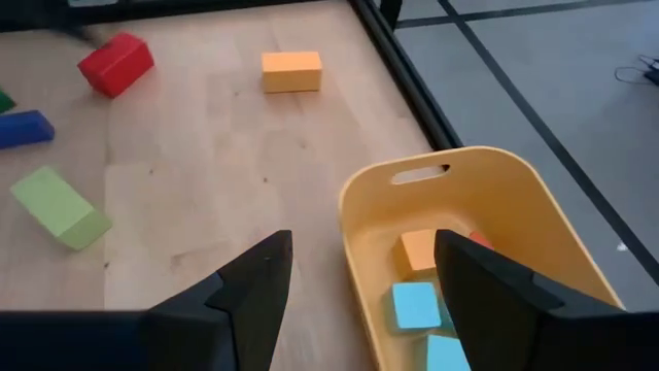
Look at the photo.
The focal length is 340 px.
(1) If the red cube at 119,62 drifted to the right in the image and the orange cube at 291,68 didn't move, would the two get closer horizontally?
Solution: yes
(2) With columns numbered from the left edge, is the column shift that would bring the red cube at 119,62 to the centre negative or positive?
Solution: positive
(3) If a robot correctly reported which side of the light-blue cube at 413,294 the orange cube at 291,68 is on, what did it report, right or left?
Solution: left
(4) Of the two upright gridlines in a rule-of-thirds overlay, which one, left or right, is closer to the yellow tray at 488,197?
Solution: right
